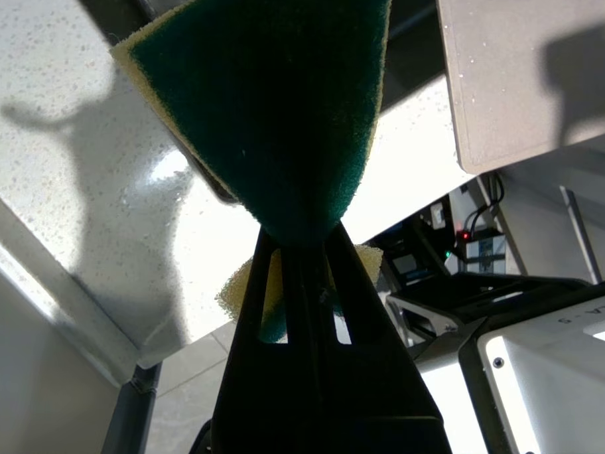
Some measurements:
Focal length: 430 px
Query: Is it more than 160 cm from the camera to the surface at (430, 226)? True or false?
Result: False.
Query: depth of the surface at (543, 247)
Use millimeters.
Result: About 1140 mm.
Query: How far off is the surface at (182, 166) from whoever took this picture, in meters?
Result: About 0.364 m.
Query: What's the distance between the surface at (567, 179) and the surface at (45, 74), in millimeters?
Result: About 906 mm.
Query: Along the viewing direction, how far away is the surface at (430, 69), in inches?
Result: About 14.9 in.
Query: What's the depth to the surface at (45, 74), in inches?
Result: About 12.6 in.
